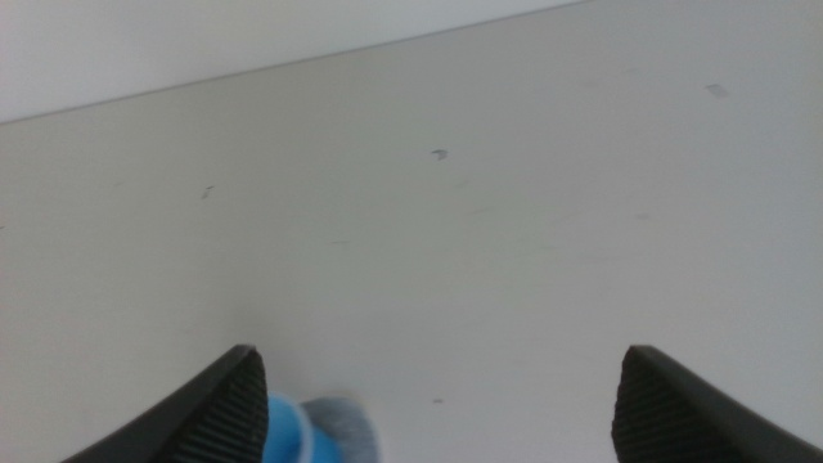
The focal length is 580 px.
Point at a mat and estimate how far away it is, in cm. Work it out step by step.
Pixel: (343, 425)
Endpoints: (333, 437), (367, 416)
Size in the image = √((367 − 333)² + (437 − 416)²) = 40 px
Physical size ≈ 2.6 cm
Depth = focal length × physical size ÷ size in the image = 580 × 2.6 ÷ 40 = 37.7 cm
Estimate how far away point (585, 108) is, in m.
0.456
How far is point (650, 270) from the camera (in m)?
0.380
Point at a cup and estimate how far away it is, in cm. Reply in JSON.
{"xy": [284, 431], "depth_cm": 35.5}
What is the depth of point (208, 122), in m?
0.591
